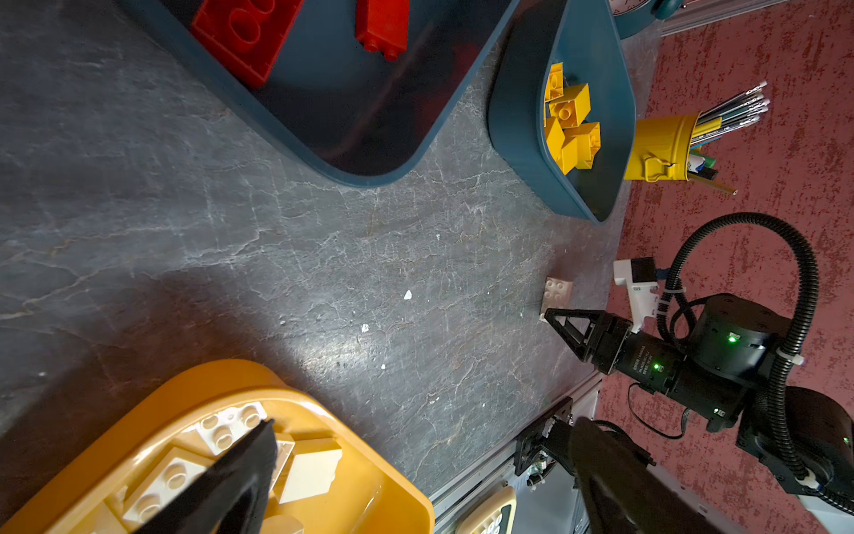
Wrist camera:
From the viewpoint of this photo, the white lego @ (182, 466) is 16.5 cm away.
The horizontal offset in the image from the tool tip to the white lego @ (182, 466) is 13.2 cm to the left.
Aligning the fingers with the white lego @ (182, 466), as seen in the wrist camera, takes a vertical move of 7.9 cm down.
